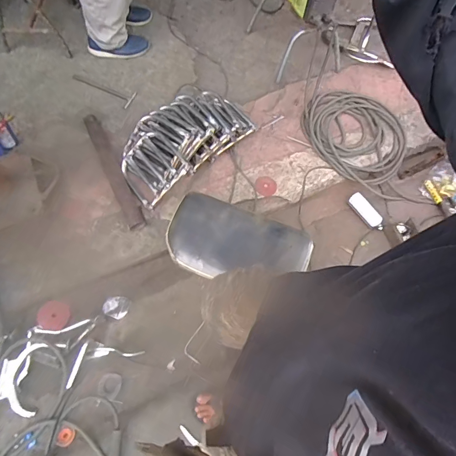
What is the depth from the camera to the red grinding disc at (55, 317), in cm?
126.5
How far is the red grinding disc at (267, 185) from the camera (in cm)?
143.6
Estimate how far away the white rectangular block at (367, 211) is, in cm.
153.7
